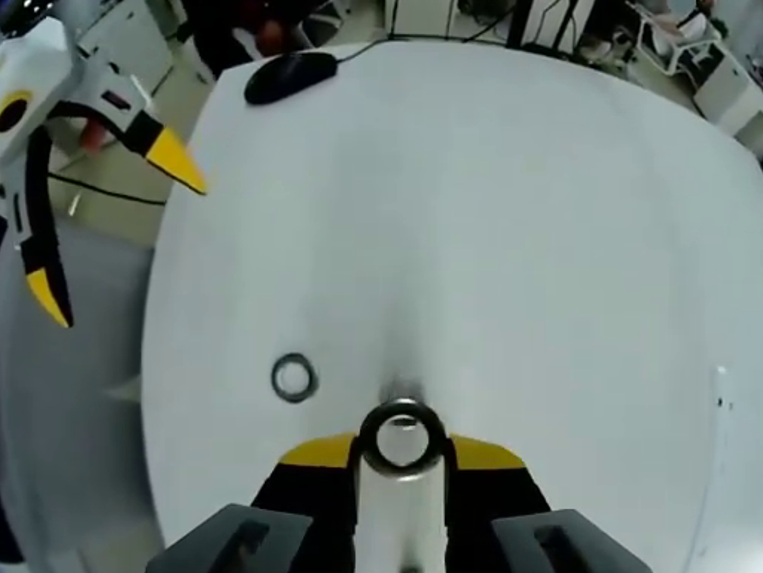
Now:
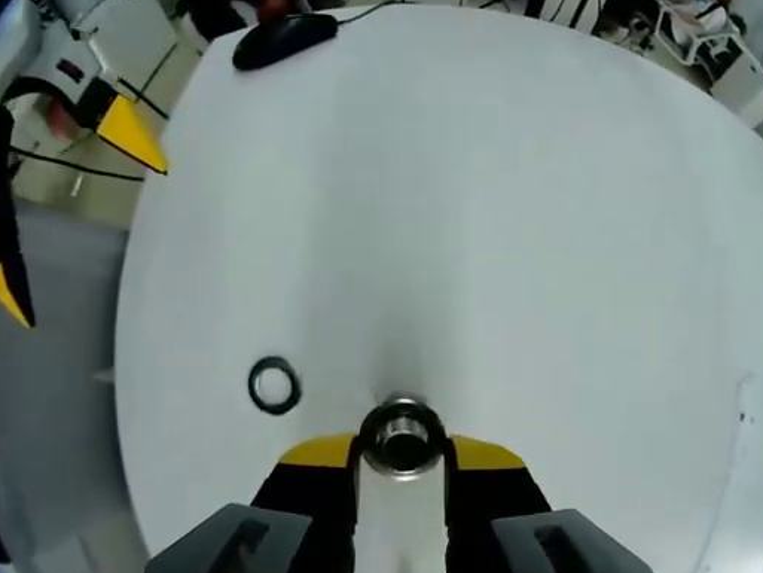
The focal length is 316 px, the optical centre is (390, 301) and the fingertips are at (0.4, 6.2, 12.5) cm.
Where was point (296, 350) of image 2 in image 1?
[313, 347]
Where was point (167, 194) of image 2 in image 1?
[189, 214]
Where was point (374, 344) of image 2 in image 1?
[379, 344]
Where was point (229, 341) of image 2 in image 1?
[253, 341]
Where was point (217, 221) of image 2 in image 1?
[239, 239]
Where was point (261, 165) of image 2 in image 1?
[275, 192]
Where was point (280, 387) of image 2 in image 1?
[299, 379]
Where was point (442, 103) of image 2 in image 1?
[432, 135]
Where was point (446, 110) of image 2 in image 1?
[436, 142]
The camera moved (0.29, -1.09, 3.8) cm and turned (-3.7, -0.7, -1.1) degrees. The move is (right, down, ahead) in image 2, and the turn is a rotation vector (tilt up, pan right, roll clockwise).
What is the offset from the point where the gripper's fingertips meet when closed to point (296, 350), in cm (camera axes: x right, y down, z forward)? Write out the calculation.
Same point in image 1: (313, 347)
Lens distortion: small
Without the rotation = (313, 347) rotated by (3.7, 0.7, 1.1) degrees = (317, 325)
Disparity in y = 325 - 350 = -25 px
Pixels from centre = 325 - 301 = 24 px
Depth = (focal length × move down - pixels from centre × move ahead) / disparity = (316 × (-1.09) - 24 × 3.8) / (-25) = (-344.44 - 91.2) / (-25) = -435.64 / (-25) = 17.4 cm
Right of the camera ≈ -5.4 cm
Down from the camera ≈ 2.8 cm
Offset = (right, down, depth) - fingertips = (-5.4, 2.8, 17.4) - (0.4, 6.2, 12.5) = (-5.8, -3.4, 4.9) cm
If I closed now, would that point be between the fingertips? no
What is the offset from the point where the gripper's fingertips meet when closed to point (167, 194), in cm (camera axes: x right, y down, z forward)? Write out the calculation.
Same point in image 1: (189, 214)
Lens distortion: too large to triangulate
Estimated depth ≈ 20.1 cm
Right of the camera ≈ -18.3 cm
Down from the camera ≈ -8.8 cm
Offset = (right, down, depth) - fingertips = (-18.3, -8.8, 20.1) - (0.4, 6.2, 12.5) = (-18.7, -15.0, 7.6) cm
If I closed now, would that point be between the fingertips? no
